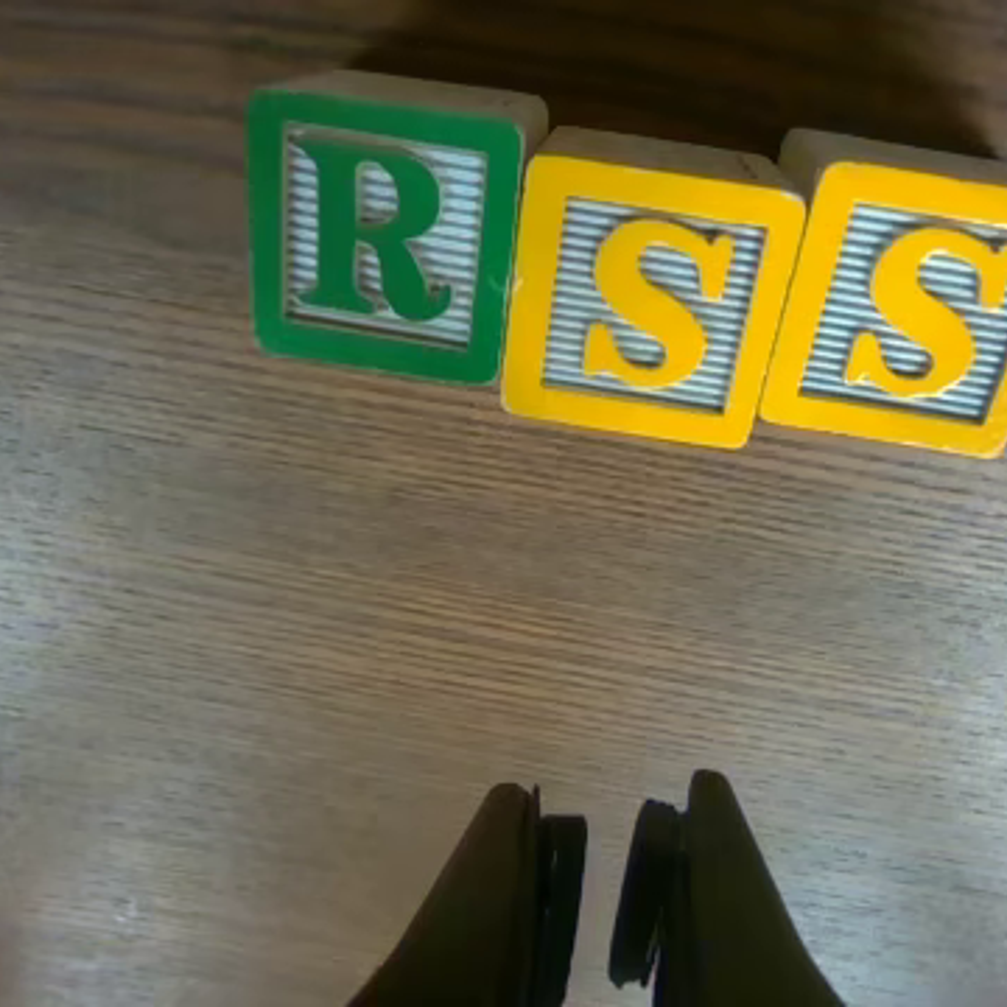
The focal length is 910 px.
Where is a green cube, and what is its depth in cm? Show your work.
Pixel: (384, 155)
Endpoints: (249, 200), (514, 242)
Span in pixels = sqrt((514 - 249)^2 + (242 - 200)^2) = 268 px
Physical span ≈ 3.0 cm
Depth = focal length * physical span / span in pixels = 910 * 3.0 / 268 = 10.2 cm
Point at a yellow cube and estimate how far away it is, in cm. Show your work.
Pixel: (658, 222)
Endpoints: (515, 268), (781, 307)
Span in pixels = sqrt((781 - 515)^2 + (307 - 268)^2) = 269 px
Physical span ≈ 3.0 cm
Depth = focal length * physical span / span in pixels = 910 * 3.0 / 269 = 10.1 cm
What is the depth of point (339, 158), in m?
0.10
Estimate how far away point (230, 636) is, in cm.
17.0
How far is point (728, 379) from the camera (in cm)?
10.7
